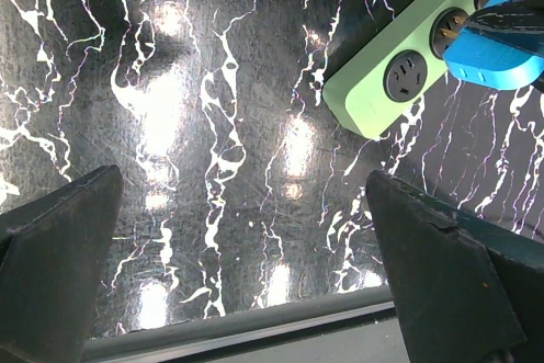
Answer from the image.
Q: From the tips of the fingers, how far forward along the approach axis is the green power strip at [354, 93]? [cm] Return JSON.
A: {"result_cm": 11.7}
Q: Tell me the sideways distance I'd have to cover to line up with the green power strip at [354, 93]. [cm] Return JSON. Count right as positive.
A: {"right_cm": 7.0}
